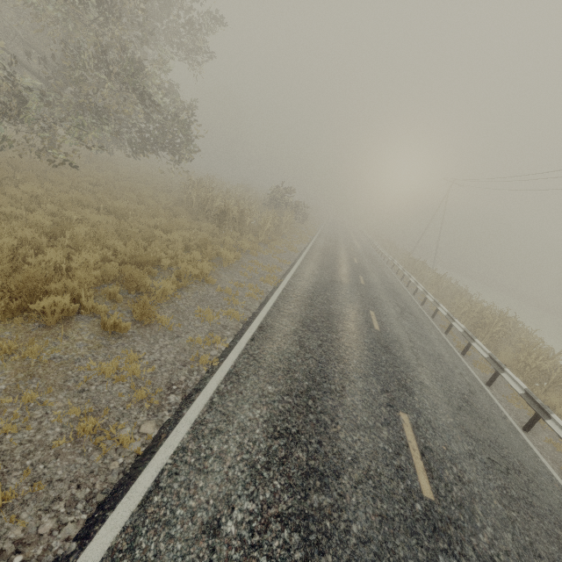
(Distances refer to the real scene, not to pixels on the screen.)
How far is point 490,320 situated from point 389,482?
12.2 meters

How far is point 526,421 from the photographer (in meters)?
8.19

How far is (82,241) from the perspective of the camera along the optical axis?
7.41 metres

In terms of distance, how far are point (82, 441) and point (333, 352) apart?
5.21 m

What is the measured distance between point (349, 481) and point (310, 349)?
10.3 ft

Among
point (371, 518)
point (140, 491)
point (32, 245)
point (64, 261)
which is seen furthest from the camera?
point (32, 245)

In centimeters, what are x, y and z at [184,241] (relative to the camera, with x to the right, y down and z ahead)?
(-381, -158, 1113)

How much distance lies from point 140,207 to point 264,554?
533 inches

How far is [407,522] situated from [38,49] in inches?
837

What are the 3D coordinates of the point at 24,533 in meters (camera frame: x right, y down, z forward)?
(-2.28, 2.24, 2.49)

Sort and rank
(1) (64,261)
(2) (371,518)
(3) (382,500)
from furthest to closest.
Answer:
(1) (64,261) > (3) (382,500) > (2) (371,518)

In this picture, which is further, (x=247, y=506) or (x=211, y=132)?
(x=211, y=132)

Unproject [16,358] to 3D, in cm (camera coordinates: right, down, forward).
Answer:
(-376, 110, 399)

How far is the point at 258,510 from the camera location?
3.15m

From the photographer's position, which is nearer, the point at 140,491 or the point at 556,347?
the point at 140,491

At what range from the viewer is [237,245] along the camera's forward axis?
14023 millimetres

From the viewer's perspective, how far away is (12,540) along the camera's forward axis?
8.00 feet

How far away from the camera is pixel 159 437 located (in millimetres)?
3643

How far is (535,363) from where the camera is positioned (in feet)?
33.7

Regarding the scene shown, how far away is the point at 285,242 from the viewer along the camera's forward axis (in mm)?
18875

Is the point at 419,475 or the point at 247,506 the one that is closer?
the point at 247,506

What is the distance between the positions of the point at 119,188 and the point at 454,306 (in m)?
20.8
